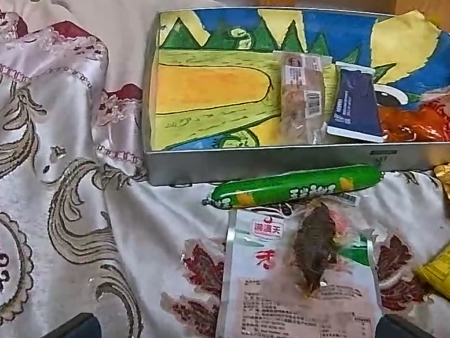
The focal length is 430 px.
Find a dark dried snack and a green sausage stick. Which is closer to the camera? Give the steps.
Dark dried snack: pixel (302, 310), depth ≈ 22.9 cm
Green sausage stick: pixel (296, 185), depth ≈ 30.1 cm
Compare the depths: 22.9 < 30.1
Answer: dark dried snack
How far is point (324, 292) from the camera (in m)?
0.240
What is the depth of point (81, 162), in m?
0.272
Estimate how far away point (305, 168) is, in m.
0.319
